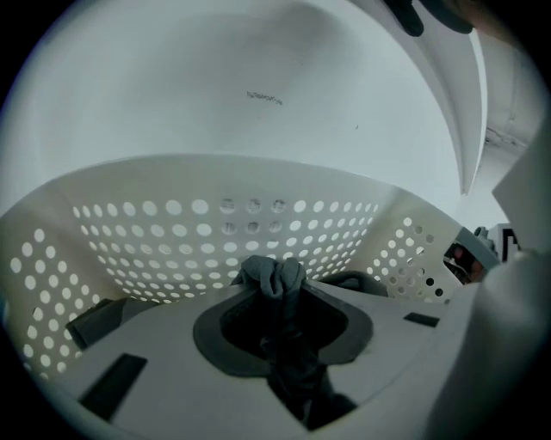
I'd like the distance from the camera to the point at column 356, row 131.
0.195 metres.

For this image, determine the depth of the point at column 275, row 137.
0.173 metres.

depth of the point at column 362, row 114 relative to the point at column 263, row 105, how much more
0.035 metres.

